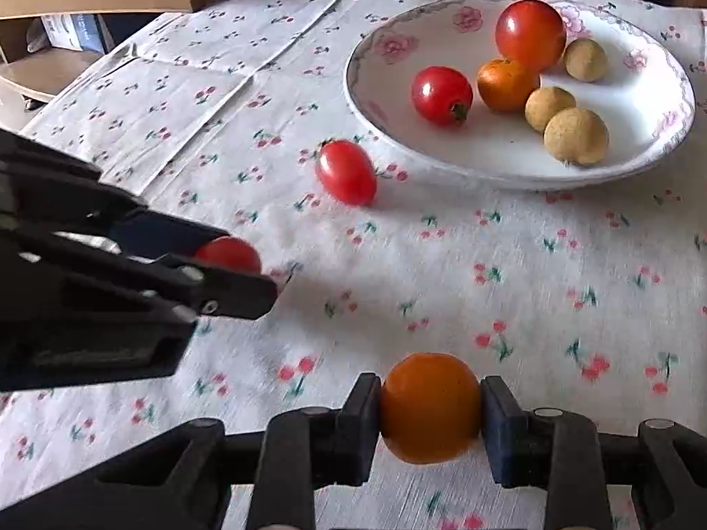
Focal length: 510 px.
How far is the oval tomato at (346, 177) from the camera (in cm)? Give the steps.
True size ≈ 3.1 cm
Opposite edges: (346, 139), (346, 204)
Size in pixels = 204 − 139 = 65 px
Depth = focal length × true size / size in pixels = 510 × 3.1 / 65 = 24.3 cm
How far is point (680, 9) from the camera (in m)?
0.300
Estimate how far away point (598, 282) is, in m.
0.205
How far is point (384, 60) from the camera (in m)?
0.276
